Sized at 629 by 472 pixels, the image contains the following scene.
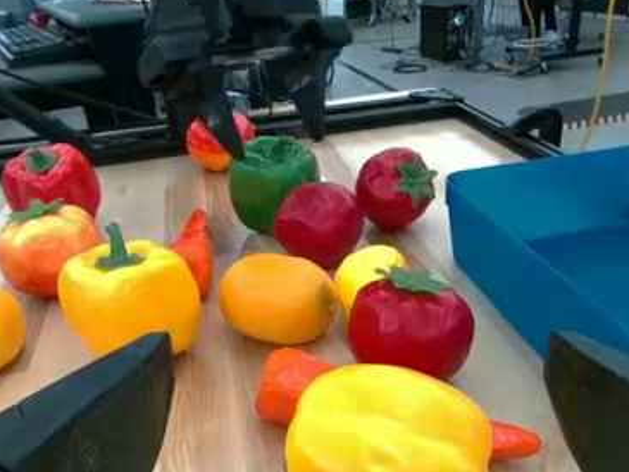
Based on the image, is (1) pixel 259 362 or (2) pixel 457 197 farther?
(2) pixel 457 197

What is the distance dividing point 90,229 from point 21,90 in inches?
25.19

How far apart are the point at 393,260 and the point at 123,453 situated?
0.30m

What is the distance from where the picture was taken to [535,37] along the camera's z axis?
4.43 meters

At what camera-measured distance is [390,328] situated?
11.46 inches

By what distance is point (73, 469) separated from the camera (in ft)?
0.23

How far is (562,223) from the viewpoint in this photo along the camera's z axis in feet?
1.53

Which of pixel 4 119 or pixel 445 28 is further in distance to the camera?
pixel 445 28

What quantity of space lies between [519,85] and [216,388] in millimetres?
4046

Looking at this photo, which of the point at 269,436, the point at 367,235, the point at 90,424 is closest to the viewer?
the point at 90,424

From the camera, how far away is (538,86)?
384.1 centimetres

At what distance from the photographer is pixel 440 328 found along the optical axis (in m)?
0.29

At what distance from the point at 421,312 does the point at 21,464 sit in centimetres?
24.7

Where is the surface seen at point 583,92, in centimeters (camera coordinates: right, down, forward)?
(174.8, -93.3, 367.8)

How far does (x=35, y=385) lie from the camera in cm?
34.4

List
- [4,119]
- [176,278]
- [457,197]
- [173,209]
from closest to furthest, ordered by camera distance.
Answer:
[176,278], [457,197], [173,209], [4,119]

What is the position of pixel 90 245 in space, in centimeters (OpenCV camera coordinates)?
(-17.2, 0.8, 42.6)

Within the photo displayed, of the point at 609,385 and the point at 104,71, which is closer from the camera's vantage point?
the point at 609,385

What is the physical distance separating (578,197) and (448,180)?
0.12m

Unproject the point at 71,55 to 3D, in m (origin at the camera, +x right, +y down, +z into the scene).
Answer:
(-0.446, -0.329, 1.033)

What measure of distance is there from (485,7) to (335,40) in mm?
4752

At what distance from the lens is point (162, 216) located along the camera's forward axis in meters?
0.56

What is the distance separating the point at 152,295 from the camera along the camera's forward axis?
315mm
